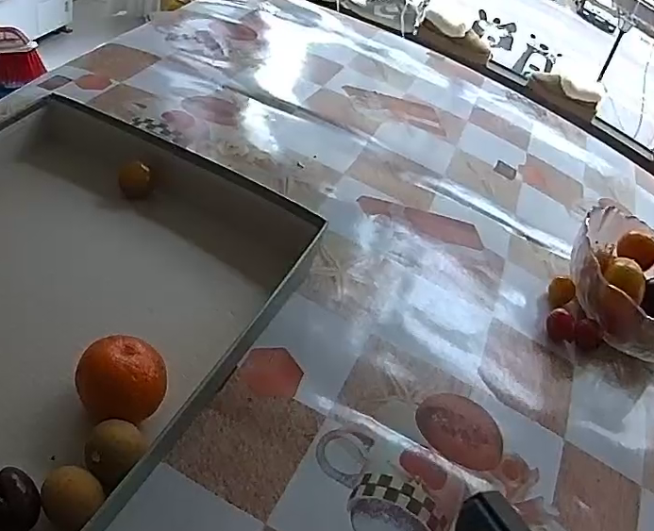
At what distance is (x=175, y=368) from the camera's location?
0.263m

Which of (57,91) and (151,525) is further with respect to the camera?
(57,91)

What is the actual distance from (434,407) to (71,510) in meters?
0.188

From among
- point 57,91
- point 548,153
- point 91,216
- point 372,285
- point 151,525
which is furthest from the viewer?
point 548,153

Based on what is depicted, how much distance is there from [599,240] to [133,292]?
0.332 meters

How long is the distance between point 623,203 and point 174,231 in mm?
450

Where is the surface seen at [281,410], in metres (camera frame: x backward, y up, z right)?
(-0.268, -0.068, -0.021)

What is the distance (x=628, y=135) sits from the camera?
5.731 ft

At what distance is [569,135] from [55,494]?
23.96 inches

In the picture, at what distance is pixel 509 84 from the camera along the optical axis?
1.747 metres

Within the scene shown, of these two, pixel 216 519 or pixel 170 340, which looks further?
pixel 170 340

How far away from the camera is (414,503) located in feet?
0.829

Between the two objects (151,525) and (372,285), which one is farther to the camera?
(372,285)

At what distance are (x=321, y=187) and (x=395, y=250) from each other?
7.0 cm

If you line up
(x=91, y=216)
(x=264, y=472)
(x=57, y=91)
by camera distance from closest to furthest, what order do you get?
(x=264, y=472), (x=91, y=216), (x=57, y=91)

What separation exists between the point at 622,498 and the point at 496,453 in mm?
92

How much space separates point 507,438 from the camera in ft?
0.968

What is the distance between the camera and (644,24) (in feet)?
8.375

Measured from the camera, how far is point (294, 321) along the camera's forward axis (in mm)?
311

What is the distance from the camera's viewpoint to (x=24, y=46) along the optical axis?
3.725 feet

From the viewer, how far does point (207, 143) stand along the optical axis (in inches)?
15.84

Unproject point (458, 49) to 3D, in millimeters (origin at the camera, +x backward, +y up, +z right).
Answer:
(-1699, 671, 428)

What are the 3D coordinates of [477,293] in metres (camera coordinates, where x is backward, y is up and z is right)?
(-0.370, -0.016, 0.099)
